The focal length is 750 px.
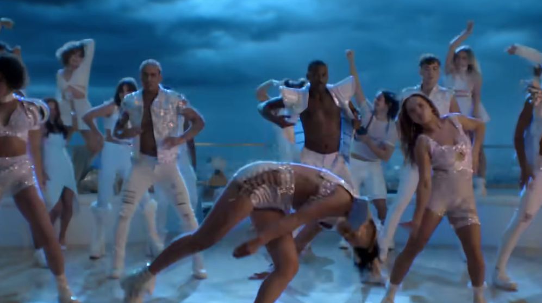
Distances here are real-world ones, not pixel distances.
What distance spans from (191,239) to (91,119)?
2.81 metres

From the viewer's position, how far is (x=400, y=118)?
4.78 meters

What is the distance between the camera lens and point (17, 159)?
4631mm

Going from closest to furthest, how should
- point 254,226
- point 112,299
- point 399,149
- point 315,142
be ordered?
point 254,226
point 112,299
point 315,142
point 399,149

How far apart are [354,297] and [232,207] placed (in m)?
1.99

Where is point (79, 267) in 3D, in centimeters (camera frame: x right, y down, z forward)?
(-164, 99, 641)

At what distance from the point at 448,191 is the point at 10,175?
2689mm

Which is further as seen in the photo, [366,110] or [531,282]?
[366,110]

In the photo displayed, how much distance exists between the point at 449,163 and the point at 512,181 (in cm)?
389

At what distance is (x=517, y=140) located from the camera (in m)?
5.56

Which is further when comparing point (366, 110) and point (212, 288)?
point (366, 110)

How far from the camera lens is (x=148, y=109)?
18.8 feet

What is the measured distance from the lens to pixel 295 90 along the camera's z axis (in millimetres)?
6134

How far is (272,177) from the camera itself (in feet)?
12.2

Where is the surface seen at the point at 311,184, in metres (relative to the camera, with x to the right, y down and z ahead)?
(0.20, 0.16, 3.74)

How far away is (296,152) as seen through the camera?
718cm

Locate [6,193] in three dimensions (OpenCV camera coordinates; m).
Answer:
(-1.66, 0.27, 4.66)

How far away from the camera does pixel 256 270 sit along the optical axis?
20.9 ft

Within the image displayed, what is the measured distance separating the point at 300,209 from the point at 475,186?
15.9 feet

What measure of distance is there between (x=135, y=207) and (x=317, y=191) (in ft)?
7.95

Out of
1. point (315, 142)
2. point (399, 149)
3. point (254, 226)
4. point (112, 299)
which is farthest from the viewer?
point (399, 149)

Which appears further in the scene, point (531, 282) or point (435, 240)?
point (435, 240)

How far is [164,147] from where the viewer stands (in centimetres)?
563
